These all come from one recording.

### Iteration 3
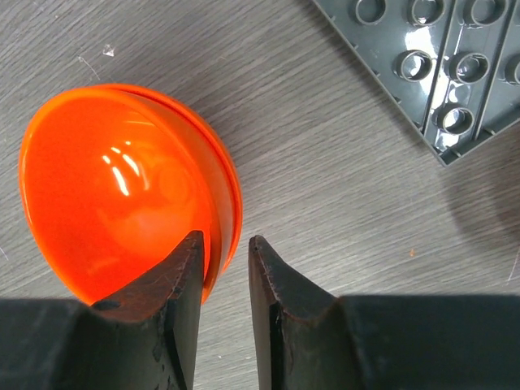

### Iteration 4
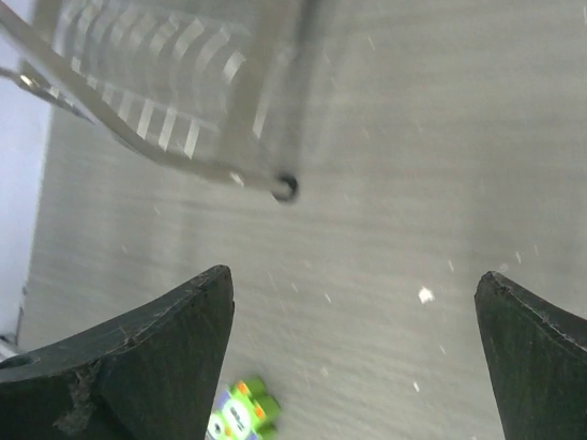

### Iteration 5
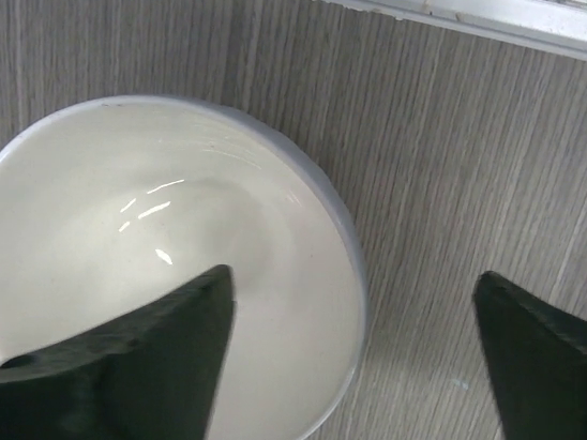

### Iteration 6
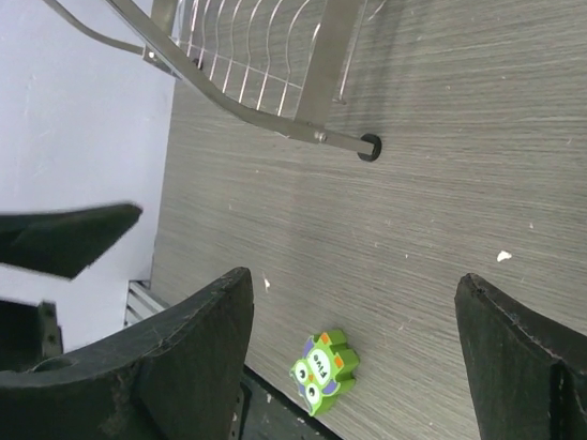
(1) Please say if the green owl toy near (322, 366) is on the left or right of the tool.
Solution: left
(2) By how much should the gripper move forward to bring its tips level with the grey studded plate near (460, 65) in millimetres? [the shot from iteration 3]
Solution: 63 mm
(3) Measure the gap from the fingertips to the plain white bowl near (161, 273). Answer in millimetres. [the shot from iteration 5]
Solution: 82 mm
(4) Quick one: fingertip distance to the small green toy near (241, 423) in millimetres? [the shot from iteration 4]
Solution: 281 mm
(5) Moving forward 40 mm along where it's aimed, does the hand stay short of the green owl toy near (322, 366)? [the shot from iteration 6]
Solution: yes
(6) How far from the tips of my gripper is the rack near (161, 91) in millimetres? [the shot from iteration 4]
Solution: 424 mm
